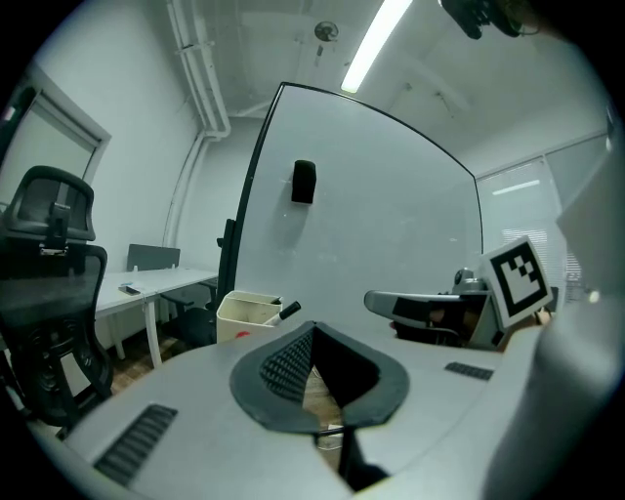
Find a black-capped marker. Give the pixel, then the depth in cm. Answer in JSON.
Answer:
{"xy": [286, 310], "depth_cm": 24.0}

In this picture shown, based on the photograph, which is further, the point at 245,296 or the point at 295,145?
the point at 295,145

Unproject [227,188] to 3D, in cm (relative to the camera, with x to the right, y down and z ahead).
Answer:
(-117.2, -85.6, 180.3)

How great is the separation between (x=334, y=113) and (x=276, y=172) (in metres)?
0.316

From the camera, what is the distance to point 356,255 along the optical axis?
382 millimetres

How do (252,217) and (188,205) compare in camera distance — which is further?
(188,205)

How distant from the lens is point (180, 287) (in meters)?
0.960

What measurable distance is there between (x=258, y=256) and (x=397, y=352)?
32.5cm

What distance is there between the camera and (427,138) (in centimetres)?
49.5

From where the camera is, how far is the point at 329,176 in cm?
37.5

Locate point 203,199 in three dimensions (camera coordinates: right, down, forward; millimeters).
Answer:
(-1516, -715, 1748)

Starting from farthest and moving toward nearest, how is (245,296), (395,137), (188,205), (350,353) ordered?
(188,205) → (395,137) → (245,296) → (350,353)

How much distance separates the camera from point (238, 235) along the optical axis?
327mm

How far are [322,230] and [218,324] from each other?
0.303 metres

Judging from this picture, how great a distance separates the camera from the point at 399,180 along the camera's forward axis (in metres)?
0.427

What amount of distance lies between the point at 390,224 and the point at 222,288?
0.485 meters

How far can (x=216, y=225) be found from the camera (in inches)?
70.05

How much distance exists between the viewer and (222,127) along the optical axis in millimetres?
1556
